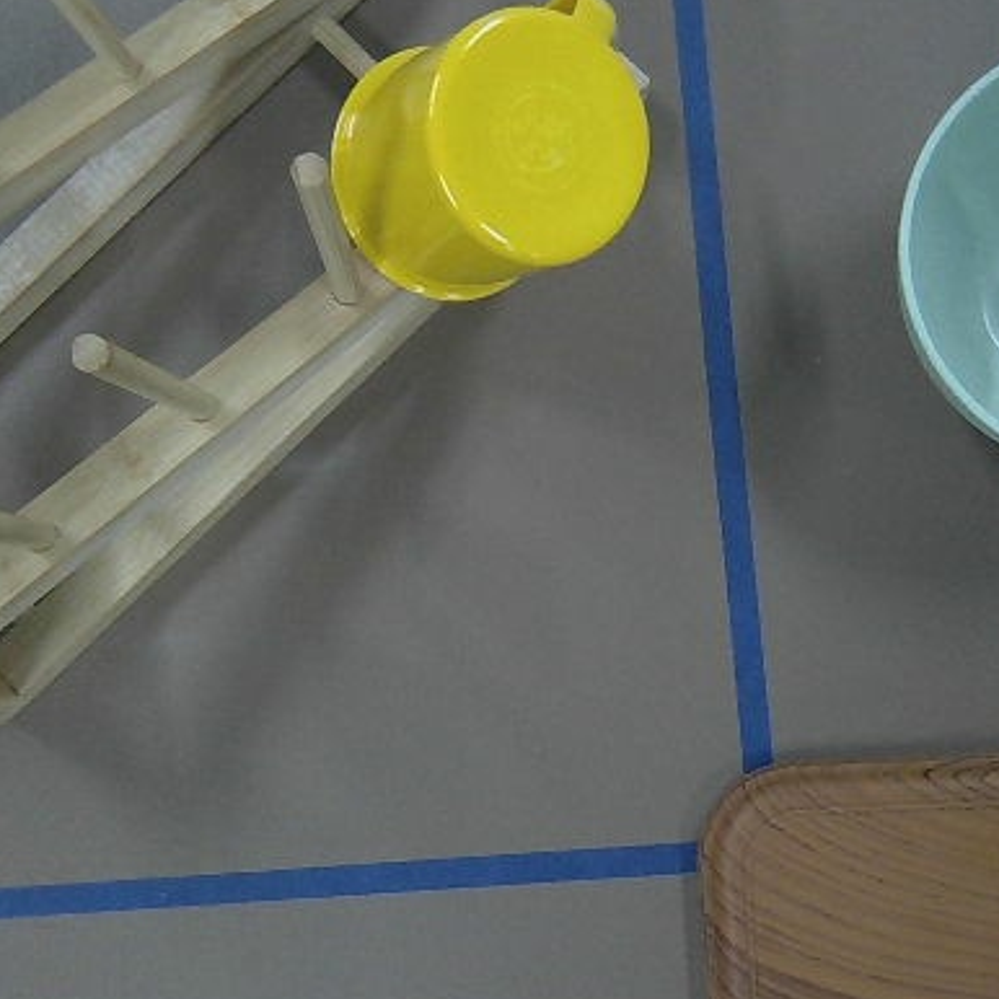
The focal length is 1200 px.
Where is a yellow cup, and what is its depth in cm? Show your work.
Pixel: (487, 159)
Endpoints: (450, 43), (538, 270)
Size in the image = √((538 − 450)² + (270 − 43)²) = 243 px
Actual size ≈ 6.1 cm
Depth = focal length × actual size ÷ size in the image = 1200 × 6.1 ÷ 243 = 30.1 cm
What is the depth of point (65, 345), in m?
0.43
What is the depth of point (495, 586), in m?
0.41
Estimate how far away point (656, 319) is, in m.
0.42
